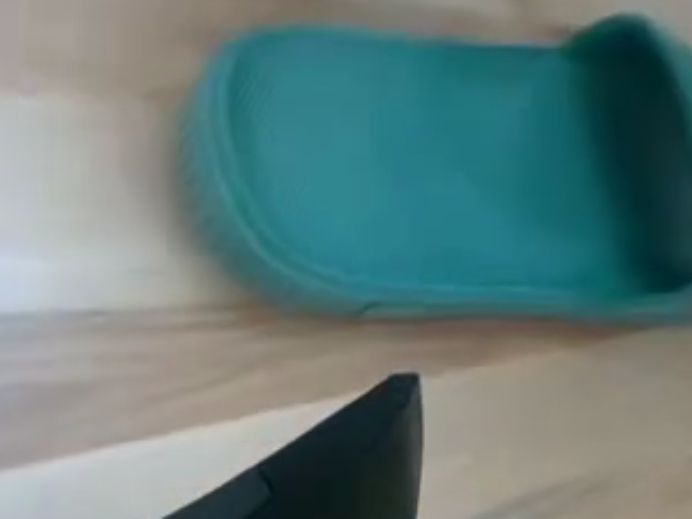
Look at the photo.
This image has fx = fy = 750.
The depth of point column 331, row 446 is 8.2 cm.
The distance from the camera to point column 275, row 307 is 21.7 cm.
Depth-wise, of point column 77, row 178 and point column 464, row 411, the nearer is point column 77, row 178.
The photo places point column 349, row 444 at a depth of 8.2 cm.
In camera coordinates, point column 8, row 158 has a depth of 19.7 cm.
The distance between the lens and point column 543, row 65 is 25.2 cm.
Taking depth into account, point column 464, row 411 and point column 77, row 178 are 12.7 cm apart.
